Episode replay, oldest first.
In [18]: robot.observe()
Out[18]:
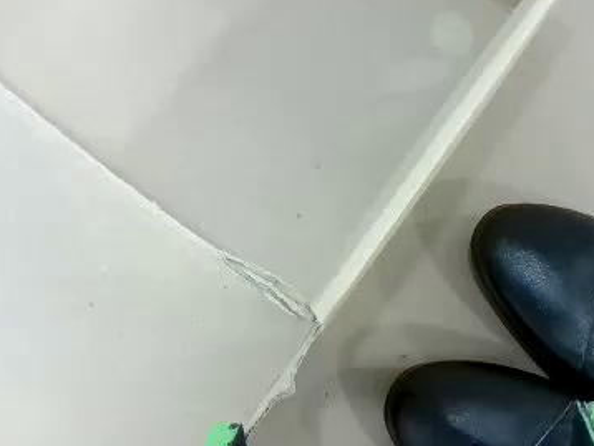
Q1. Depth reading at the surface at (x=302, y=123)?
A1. 0.304 m

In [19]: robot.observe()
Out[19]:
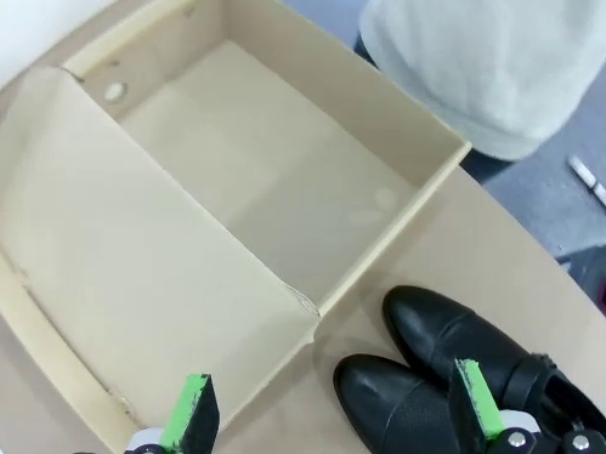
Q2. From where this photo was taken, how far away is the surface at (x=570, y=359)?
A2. 0.438 m

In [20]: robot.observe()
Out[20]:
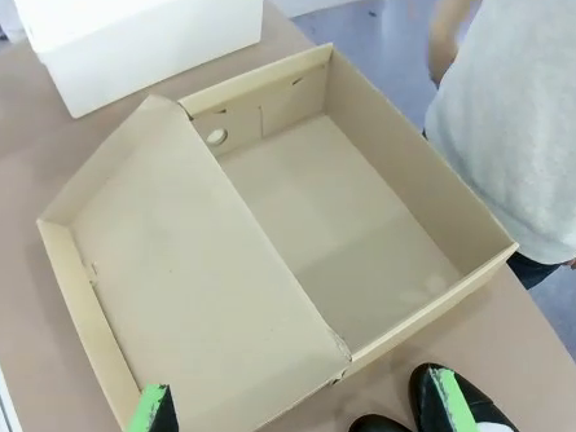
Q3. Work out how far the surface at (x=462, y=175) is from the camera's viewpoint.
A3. 0.681 m

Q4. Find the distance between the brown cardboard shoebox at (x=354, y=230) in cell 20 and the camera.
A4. 0.566 m

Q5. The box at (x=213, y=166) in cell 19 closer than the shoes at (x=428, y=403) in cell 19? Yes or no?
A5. no

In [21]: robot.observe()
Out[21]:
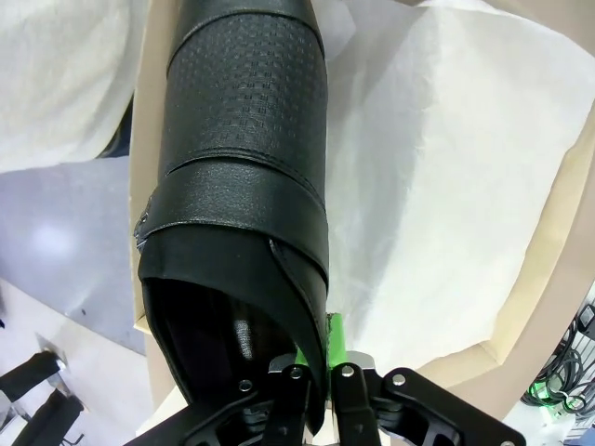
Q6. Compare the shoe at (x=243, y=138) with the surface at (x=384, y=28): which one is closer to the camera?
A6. the shoe at (x=243, y=138)

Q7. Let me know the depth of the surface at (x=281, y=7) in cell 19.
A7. 0.417 m

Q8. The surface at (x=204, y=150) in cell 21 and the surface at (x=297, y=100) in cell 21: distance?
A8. 0.038 m

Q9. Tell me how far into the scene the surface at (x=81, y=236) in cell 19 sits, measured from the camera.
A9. 0.362 m

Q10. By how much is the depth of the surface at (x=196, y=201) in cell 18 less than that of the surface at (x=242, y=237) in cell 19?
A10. 0.152 m

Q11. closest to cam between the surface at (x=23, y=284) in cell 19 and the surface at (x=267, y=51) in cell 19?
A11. the surface at (x=23, y=284) in cell 19

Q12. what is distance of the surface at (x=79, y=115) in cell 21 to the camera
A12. 0.360 m

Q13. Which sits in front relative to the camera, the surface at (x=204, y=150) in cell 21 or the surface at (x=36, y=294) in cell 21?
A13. the surface at (x=204, y=150) in cell 21

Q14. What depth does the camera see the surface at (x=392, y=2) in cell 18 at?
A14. 0.317 m

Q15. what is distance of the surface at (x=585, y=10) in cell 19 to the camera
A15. 0.343 m

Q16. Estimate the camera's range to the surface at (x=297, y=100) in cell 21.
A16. 0.114 m

